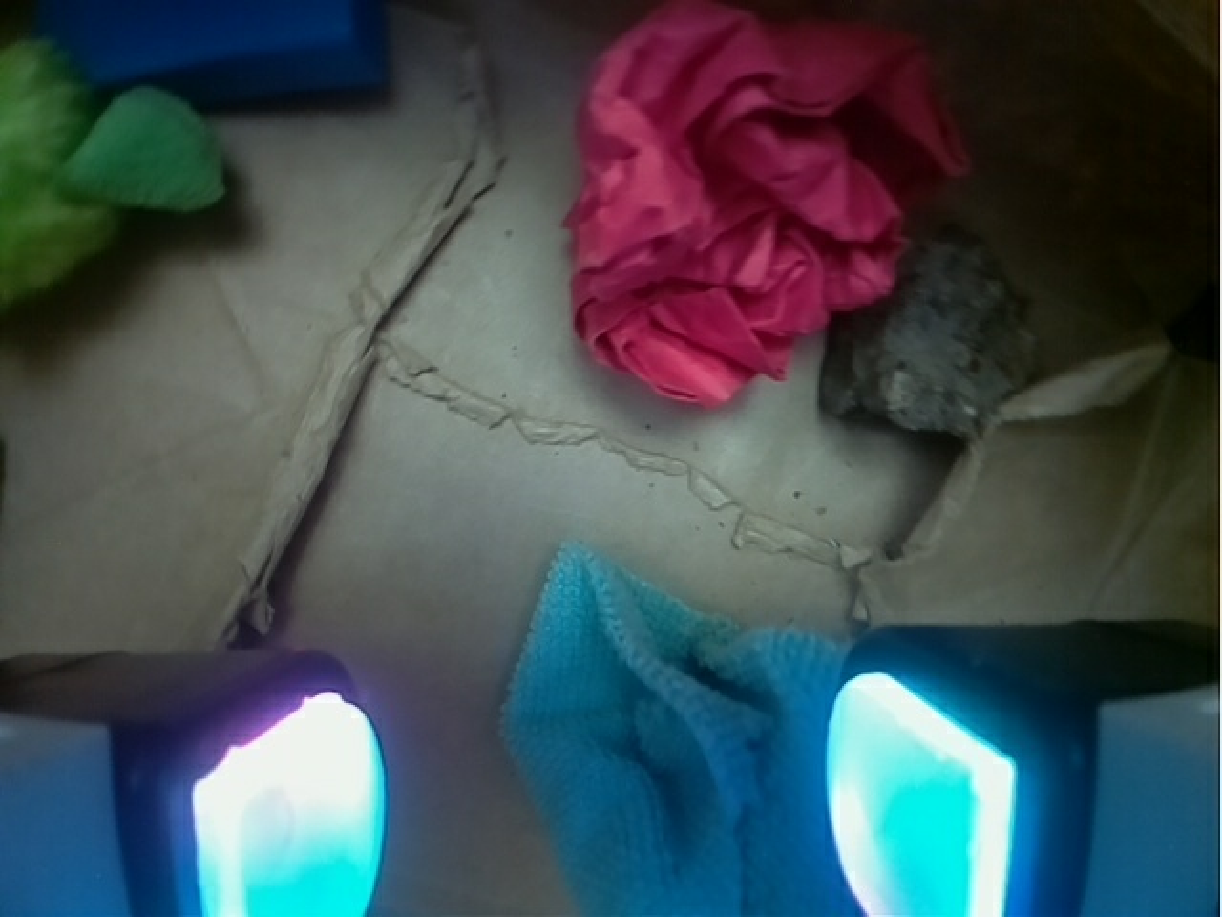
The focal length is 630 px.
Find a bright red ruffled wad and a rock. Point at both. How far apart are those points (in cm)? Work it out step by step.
Bright red ruffled wad: at (745, 191), depth ≈ 8.4 cm
Rock: at (930, 348), depth ≈ 9.7 cm
Gap across the image ≈ 3.8 cm
Depth gap = 9.7 - 8.4 = 1.3 cm
Straight-line distance = √(gap across the image² + depth gap²) = √(3.8² + 1.3²) = 4.0 cm
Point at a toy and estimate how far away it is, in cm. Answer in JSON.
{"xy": [77, 172], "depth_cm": 8.4}
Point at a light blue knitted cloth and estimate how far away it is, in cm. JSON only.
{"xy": [659, 734], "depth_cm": 9.4}
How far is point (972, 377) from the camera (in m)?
0.097
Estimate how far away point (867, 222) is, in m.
0.084
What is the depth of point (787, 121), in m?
0.076
